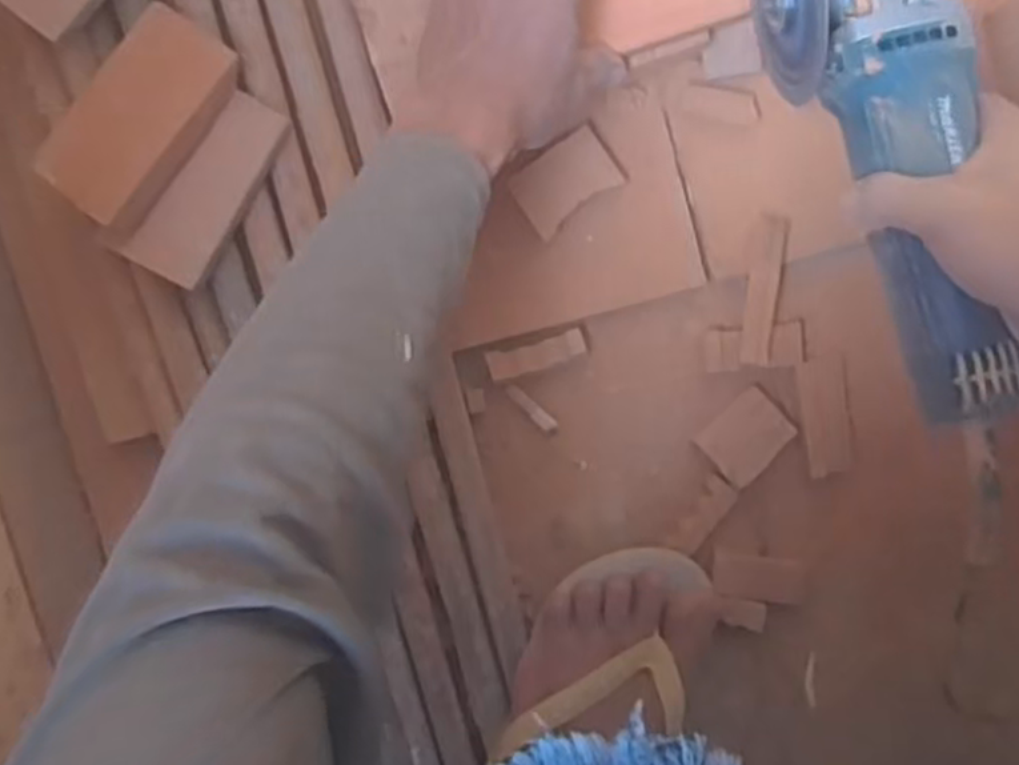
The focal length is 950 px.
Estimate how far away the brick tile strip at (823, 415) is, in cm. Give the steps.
Edges: (818, 357), (830, 474)
Physical span ≈ 7.6 cm
Span in pixels = sqrt((830 - 818)^2 + (474 - 357)^2) = 118 px
Distance = focal length * physical span / span in pixels = 950 * 7.6 / 118 = 61.2 cm
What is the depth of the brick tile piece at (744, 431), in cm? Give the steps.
Edges: (715, 467), (779, 408)
Physical span ≈ 5.6 cm
Span in pixels = sqrt((779 - 715)^2 + (467 - 408)^2) = 87 px
Distance = focal length * physical span / span in pixels = 950 * 5.6 / 87 = 61.1 cm
